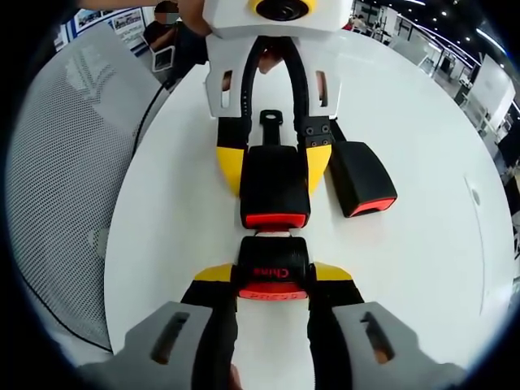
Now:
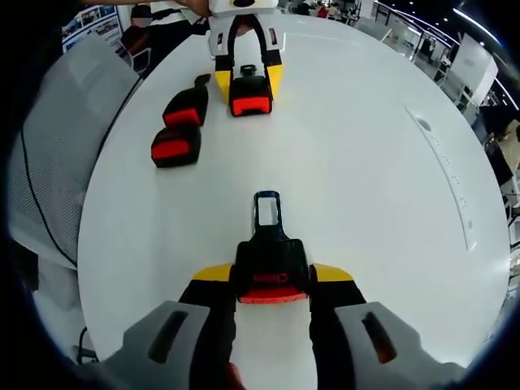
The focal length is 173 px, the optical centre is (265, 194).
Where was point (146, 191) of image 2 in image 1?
hidden
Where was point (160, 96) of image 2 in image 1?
[199, 125]
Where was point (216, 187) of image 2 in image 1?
hidden
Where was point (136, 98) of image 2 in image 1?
[161, 118]
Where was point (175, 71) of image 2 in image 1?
hidden
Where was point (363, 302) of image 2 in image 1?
on the gripper
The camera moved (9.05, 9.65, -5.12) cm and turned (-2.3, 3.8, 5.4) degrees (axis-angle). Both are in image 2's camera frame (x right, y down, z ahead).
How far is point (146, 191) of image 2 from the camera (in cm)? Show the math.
Same point in image 1: hidden, so can't triangulate
Estimated depth ≈ 15.8 cm
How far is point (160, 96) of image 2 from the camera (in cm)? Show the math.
Same point in image 1: (199, 125)
Lens distortion: too large to triangulate
Estimated depth ≈ 24.3 cm
